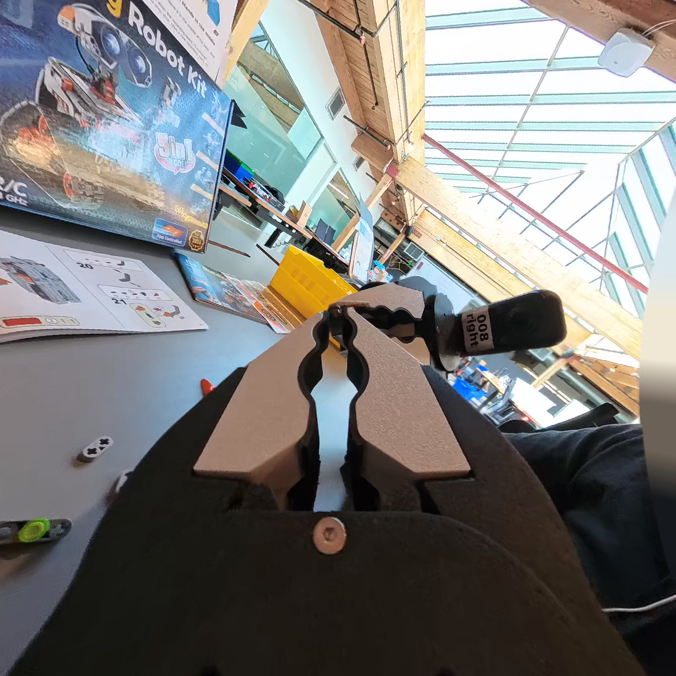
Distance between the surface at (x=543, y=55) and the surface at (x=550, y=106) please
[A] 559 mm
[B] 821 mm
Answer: B
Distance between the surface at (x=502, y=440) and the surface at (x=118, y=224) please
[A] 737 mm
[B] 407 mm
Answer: B
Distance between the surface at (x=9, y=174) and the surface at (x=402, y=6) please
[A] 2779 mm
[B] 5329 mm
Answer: B
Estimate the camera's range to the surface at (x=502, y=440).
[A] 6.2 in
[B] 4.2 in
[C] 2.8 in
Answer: C
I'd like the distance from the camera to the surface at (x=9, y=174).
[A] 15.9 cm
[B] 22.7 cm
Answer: B
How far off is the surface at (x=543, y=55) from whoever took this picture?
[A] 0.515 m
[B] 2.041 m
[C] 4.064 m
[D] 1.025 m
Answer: C
